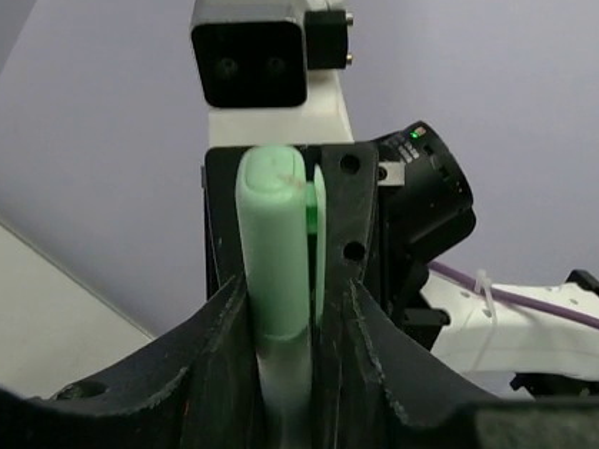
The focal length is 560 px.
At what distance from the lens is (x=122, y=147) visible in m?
0.83

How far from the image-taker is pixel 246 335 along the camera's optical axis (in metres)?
0.12

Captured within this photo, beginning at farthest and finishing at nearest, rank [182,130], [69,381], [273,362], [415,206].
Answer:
1. [182,130]
2. [69,381]
3. [415,206]
4. [273,362]

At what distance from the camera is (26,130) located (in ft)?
2.79

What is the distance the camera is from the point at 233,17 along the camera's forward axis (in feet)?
0.66

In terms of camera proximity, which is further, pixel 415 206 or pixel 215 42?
pixel 415 206

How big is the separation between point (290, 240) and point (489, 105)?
2.236 ft

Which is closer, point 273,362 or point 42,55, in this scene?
point 273,362

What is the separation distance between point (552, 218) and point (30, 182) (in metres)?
0.77

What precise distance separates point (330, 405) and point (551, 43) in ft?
2.26

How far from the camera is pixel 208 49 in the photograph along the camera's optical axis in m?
0.21

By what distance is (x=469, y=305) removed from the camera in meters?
0.37

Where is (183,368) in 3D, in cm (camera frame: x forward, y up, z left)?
(8.6, -2.2, 1.8)

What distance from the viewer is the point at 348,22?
21.5cm

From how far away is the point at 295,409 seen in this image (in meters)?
0.15

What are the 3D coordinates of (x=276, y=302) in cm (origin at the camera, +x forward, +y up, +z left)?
(12.7, -1.8, 0.5)

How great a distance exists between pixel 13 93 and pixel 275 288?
0.86 metres

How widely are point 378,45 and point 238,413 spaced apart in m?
0.69

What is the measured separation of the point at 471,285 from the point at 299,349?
0.27 m

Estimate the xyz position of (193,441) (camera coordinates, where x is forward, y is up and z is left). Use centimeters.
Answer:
(7.6, -2.9, 1.4)

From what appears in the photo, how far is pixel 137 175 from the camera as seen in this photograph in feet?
2.72

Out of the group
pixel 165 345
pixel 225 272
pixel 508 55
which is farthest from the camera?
pixel 508 55

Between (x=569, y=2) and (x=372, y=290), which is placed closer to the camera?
(x=372, y=290)
